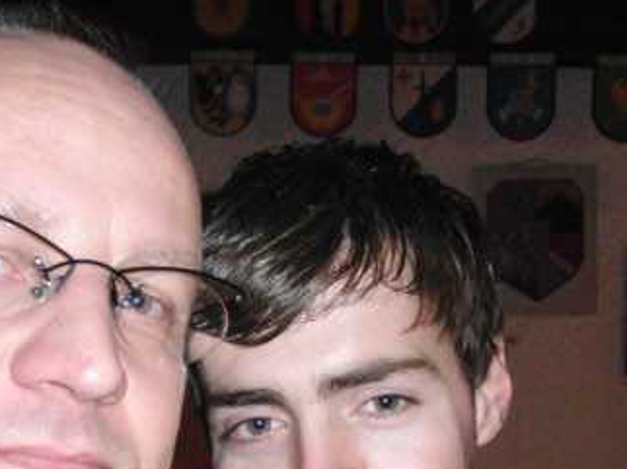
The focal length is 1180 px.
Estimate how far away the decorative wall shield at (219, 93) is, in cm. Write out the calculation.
Edge pixels: (223, 50), (223, 136)
Actual size ≈ 24.0 cm
Size in pixels = 136 − 50 = 86 px
Depth = focal length × actual size ÷ size in pixels = 1180 × 24.0 ÷ 86 = 329.3 cm
